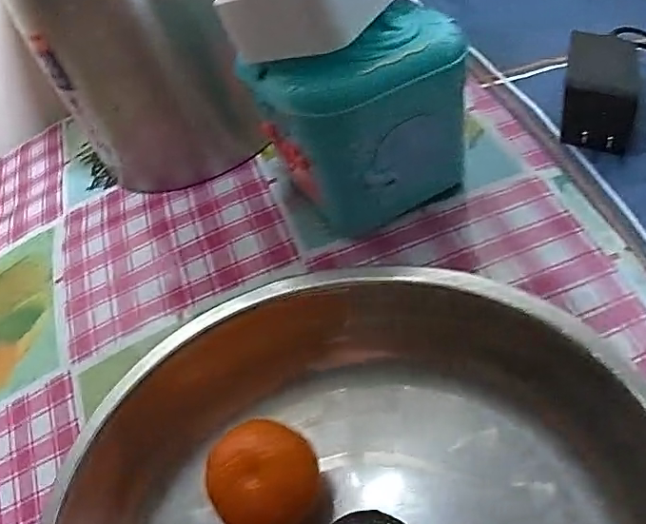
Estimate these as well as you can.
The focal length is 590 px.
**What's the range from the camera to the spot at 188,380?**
Maybe 0.216 metres.

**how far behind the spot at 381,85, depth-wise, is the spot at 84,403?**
Something like 0.039 metres.

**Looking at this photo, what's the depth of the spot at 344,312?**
That's 0.217 metres.

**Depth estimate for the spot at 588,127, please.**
0.273 metres.

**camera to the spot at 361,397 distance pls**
Maybe 0.218 metres.

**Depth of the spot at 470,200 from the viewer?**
That's 0.276 metres.

